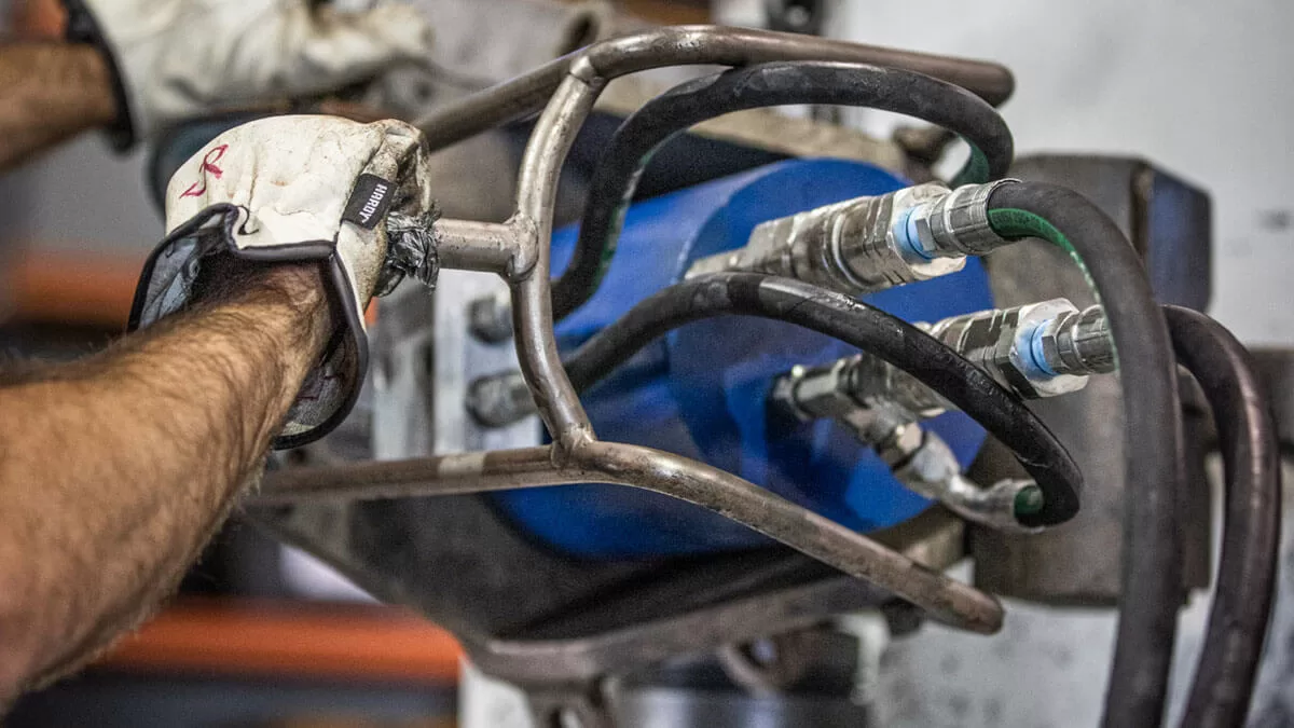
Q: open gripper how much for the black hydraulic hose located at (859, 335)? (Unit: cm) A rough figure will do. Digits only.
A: 2
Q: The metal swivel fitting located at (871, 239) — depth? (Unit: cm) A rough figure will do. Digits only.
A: 82
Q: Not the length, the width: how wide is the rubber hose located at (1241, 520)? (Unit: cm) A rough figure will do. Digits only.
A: 2
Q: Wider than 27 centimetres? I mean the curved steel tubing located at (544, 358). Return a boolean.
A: false
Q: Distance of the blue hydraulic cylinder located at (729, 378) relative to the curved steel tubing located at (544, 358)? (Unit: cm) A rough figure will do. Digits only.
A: 14
